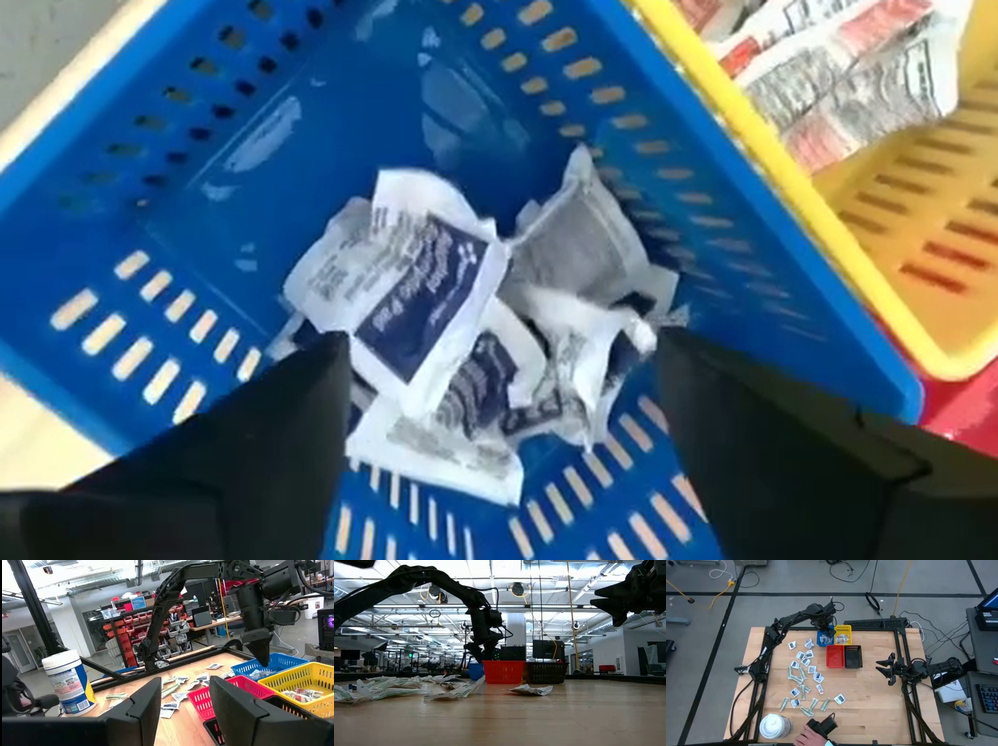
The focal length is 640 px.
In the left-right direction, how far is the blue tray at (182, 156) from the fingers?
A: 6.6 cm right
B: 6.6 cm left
B

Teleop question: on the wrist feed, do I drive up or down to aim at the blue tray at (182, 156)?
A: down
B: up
B

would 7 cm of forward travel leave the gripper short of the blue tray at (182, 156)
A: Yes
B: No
B

